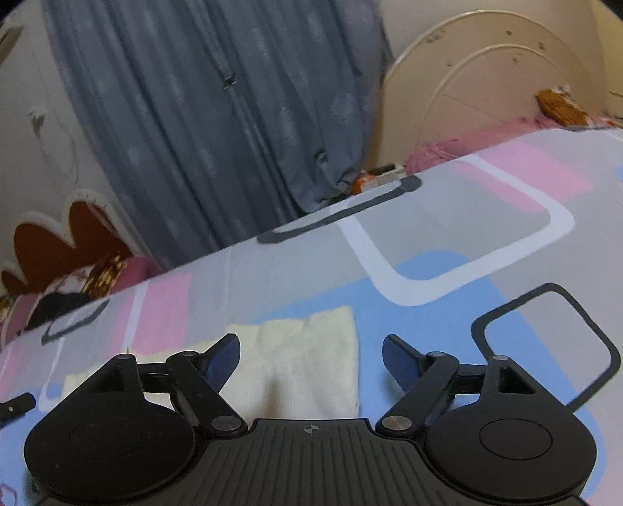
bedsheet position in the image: [428, 218]
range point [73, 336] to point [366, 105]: 113 cm
